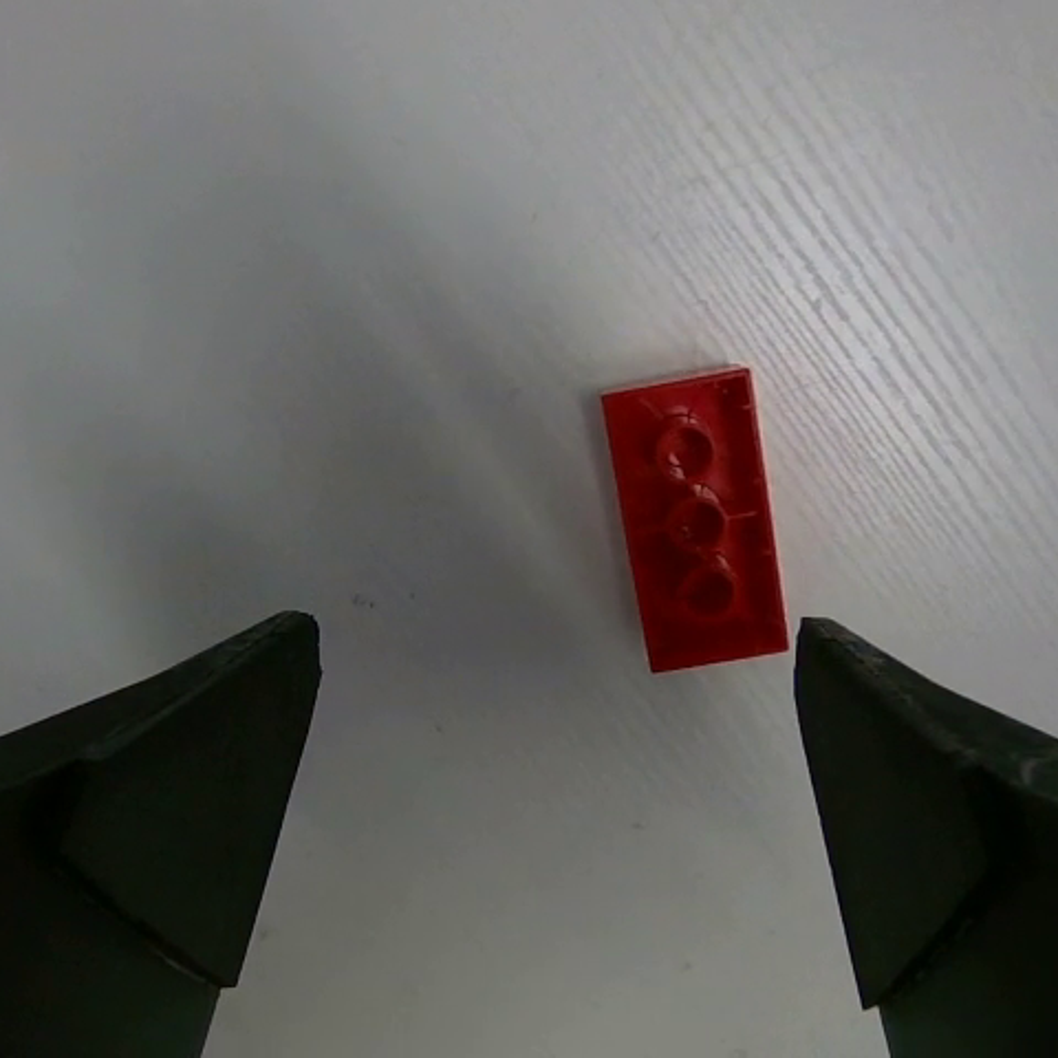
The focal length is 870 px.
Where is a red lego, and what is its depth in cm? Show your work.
Location: (684, 441)
Opposite edges: (675, 379), (721, 660)
Size in the image = sqrt((721 - 675)^2 + (660 - 379)^2) = 285 px
Physical size ≈ 6.5 cm
Depth = focal length * physical size / size in the image = 870 * 6.5 / 285 = 19.8 cm
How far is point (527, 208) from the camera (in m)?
0.197
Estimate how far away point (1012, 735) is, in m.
0.091
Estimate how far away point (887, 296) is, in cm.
19.9
